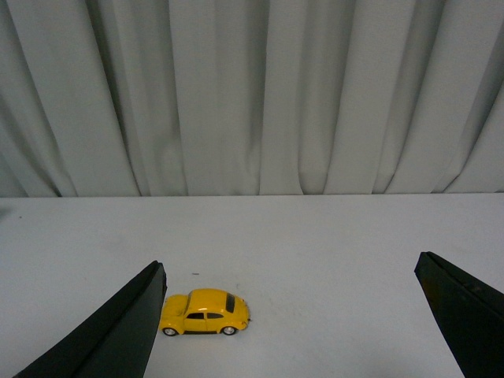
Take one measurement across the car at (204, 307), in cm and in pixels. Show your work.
Actual span ≈ 4.7 cm
Edges: (204, 288), (204, 332)
Span in pixels = 332 - 288 = 44 px
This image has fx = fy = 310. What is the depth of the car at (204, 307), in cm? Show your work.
Distance from the camera = focal length · actual span / span in pixels = 310 · 4.7 / 44 = 33.1 cm
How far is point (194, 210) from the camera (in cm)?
59.1
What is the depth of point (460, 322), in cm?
8.2
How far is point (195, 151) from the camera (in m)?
0.526
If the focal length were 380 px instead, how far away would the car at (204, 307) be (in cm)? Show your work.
Distance from the camera = focal length · actual span / span in pixels = 380 · 4.7 / 44 = 40.6 cm
